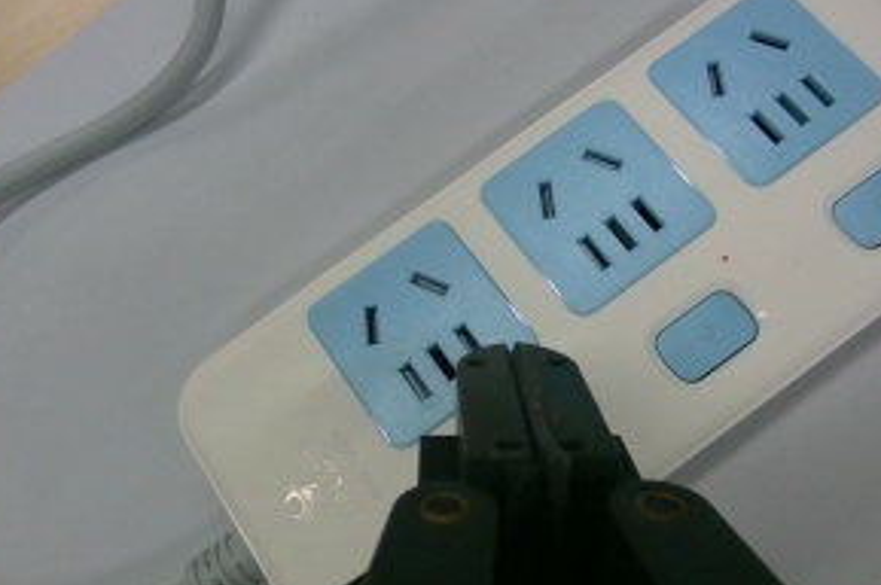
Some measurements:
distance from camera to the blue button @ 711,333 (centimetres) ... 12.2
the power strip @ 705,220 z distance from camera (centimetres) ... 12.6
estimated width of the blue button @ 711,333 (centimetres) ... 1.2
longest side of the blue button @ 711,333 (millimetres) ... 17
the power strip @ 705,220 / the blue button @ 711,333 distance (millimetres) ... 22
